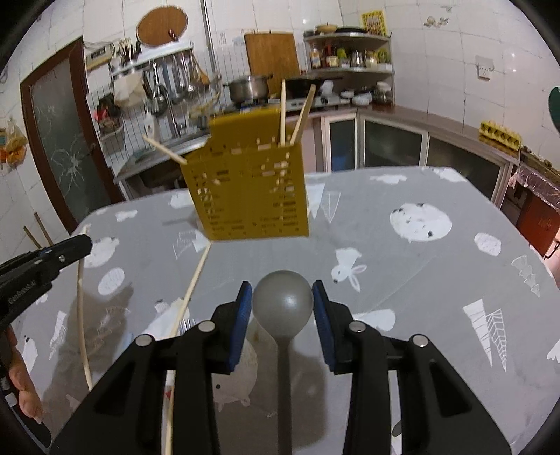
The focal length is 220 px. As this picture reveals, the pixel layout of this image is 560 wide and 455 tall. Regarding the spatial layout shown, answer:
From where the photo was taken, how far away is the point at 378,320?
184mm

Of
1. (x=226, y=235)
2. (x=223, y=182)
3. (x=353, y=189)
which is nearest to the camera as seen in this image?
(x=223, y=182)

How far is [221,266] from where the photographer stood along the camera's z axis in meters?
0.272

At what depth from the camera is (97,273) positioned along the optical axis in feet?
0.923

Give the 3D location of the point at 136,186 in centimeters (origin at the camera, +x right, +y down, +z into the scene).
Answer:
(-75.4, -23.0, 93.2)

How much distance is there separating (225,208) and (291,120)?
102.3cm

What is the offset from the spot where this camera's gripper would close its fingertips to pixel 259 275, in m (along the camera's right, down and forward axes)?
(-0.026, 0.018, 0.124)

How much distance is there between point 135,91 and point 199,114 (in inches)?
19.73

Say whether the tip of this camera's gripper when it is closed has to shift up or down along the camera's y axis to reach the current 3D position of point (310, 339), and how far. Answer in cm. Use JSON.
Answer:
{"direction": "down", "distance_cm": 6.6}

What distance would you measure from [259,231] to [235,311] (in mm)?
215

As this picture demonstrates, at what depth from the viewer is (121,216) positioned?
0.426m

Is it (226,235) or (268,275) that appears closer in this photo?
(268,275)

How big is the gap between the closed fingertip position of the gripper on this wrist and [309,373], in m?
0.094

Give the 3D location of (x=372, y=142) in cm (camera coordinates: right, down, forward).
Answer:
(64.3, -60.8, 132.8)

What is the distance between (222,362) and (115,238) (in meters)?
0.444

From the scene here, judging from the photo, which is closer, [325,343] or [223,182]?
[325,343]

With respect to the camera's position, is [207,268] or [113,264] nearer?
[207,268]

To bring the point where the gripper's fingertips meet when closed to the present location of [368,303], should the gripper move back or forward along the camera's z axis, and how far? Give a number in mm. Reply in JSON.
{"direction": "forward", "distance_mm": 72}

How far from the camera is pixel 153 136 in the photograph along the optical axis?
116.7 centimetres

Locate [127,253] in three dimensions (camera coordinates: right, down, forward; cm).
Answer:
(-27.6, 4.2, 31.7)

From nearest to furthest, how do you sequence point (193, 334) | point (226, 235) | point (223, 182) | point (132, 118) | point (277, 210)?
1. point (193, 334)
2. point (223, 182)
3. point (277, 210)
4. point (226, 235)
5. point (132, 118)

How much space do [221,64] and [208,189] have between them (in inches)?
58.87

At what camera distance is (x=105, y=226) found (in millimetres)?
406

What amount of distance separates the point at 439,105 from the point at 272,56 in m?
1.361

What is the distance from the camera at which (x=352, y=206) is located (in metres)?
0.333

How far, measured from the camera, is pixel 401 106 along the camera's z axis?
142.1cm

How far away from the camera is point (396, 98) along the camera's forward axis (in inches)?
55.71
